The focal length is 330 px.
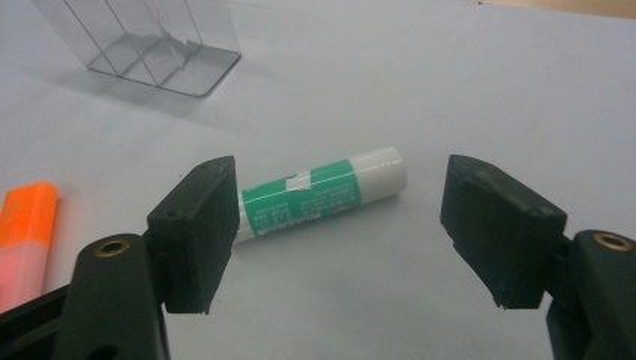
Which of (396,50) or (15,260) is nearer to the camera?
(15,260)

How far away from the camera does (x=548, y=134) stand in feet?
0.658

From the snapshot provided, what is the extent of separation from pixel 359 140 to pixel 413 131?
3.5cm

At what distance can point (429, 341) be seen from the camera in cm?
14.2

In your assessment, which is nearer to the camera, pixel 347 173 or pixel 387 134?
pixel 347 173

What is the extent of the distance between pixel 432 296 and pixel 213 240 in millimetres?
115

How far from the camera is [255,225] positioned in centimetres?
16.0

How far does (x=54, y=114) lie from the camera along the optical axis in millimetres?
247

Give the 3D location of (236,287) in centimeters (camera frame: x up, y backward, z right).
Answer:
(-5.4, -16.2, -4.0)

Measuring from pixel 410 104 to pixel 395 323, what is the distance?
0.143 metres

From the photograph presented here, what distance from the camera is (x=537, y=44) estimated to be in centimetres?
24.9

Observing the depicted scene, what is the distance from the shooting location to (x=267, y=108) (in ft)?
0.763

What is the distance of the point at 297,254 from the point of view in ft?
0.555

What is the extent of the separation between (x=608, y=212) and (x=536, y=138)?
0.180ft

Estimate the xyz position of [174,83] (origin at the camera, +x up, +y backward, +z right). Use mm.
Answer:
(72, -243, -107)

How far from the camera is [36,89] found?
26.6 centimetres

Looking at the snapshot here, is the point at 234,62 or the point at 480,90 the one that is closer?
the point at 480,90
